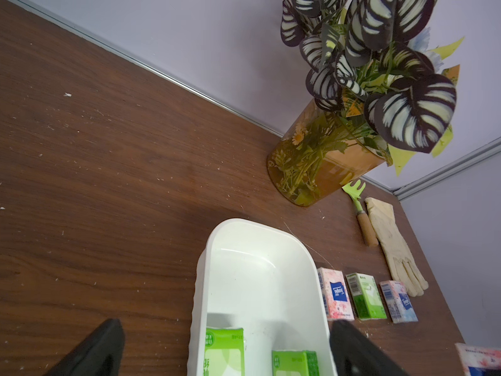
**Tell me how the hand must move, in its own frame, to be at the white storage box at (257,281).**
0.038 meters to the right, 0.148 meters down, 0.168 meters forward

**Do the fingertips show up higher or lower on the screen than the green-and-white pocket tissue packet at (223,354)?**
higher

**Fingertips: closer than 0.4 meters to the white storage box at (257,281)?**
yes

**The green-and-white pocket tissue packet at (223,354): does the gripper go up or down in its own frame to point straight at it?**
down

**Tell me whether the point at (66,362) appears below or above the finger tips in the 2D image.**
below

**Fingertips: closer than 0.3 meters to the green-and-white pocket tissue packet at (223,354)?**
yes

